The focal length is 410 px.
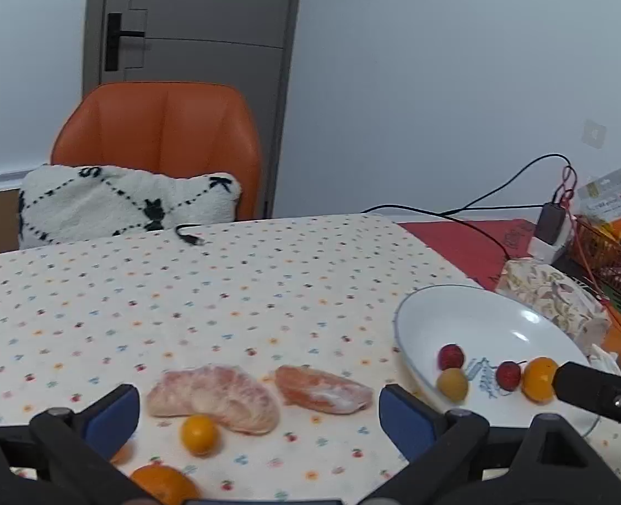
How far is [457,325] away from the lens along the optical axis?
38.1 cm

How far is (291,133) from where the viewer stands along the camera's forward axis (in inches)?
70.43

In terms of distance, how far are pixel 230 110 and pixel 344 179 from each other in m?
0.714

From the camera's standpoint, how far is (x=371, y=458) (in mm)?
244

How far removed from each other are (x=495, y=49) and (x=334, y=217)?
71.5cm

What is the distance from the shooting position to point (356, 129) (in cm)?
141.9

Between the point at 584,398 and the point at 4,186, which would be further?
the point at 4,186

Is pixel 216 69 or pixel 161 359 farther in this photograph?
pixel 216 69

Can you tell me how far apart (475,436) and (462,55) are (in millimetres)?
1152

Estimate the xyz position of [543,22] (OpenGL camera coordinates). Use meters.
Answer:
(0.574, 0.559, -0.758)

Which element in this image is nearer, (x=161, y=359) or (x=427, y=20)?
(x=161, y=359)

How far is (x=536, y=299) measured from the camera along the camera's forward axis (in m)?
0.426

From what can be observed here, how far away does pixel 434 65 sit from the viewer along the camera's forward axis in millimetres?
1082

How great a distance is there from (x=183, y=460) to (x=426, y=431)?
0.574 ft

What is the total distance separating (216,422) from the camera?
246mm

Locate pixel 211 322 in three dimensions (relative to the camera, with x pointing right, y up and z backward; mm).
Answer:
(-86, -60, -348)

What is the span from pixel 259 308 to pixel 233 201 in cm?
49.1

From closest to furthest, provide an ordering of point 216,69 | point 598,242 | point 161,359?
point 161,359 → point 598,242 → point 216,69

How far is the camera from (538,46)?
79.1cm

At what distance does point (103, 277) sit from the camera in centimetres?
38.0

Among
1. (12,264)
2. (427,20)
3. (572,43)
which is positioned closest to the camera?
(12,264)

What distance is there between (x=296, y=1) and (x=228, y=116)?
108.9 cm

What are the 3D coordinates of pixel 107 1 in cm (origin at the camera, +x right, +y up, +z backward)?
(-71.2, 96.7, -119.1)
